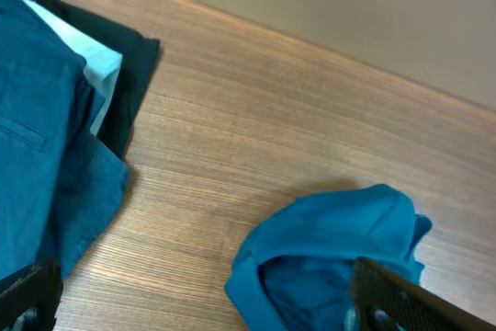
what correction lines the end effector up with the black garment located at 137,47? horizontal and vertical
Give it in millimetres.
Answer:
left by 90 millimetres, up by 41 millimetres
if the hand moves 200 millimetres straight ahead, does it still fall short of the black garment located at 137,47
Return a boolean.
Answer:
true
